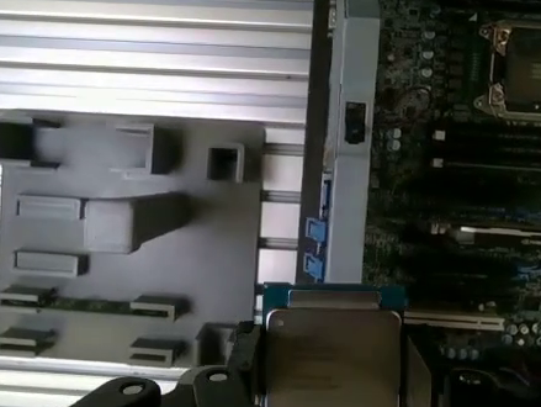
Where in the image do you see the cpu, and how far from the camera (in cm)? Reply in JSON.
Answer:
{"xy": [330, 370], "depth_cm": 15.5}

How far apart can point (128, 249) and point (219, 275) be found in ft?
0.48

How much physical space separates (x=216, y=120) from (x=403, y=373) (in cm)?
29.1

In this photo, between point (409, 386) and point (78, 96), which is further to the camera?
point (78, 96)

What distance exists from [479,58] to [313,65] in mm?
130

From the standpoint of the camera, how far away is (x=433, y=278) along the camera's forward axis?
380 mm

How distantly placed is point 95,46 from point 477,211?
1.123ft

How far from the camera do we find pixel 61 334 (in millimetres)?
421

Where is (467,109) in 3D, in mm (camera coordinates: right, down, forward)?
(154, -74, 371)

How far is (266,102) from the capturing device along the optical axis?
405 millimetres

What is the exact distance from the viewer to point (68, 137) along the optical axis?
1.354ft

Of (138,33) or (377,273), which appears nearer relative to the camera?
(377,273)

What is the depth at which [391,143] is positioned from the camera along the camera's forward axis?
1.214ft

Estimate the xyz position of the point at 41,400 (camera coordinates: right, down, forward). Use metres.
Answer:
(-0.200, 0.172, 0.435)

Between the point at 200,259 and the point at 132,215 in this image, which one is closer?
the point at 132,215

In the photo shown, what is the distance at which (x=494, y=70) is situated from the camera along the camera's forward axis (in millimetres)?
367

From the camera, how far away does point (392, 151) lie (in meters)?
0.38

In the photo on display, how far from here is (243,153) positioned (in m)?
0.37
